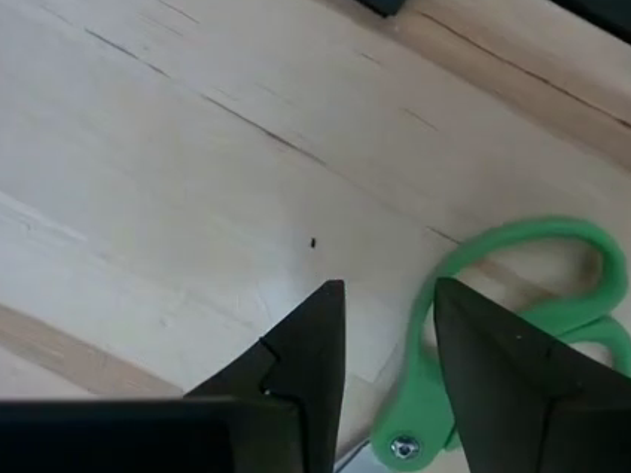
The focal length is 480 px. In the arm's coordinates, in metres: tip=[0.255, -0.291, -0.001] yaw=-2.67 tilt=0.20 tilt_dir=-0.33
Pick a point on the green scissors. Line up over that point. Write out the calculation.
Green scissors: at (414, 430)
Where the gripper would land: (399, 279)
Error right in the image ~ 0.004 m
Error up in the image ~ -0.040 m
Image right, in the arm's axes = (cos(yaw), sin(yaw)) = (cos(-2.67), sin(-2.67)) = (-0.891, -0.454)
Image up, in the arm's axes = (-sin(yaw), cos(yaw)) = (0.454, -0.891)
Move = error right * image right + error up * image up = 0.004 * (-0.891, -0.454) + (-0.040) * (0.454, -0.891) = (-0.022, 0.034) m
Target = tip + move = (0.255, -0.291) + (-0.022, 0.034) = (0.233, -0.257) m
Length of the move = sqrt((-0.022)**2 + 0.034**2) = 0.040 m
Already lined up (within 0.02 m)? 0.040 >= 0.02, so no
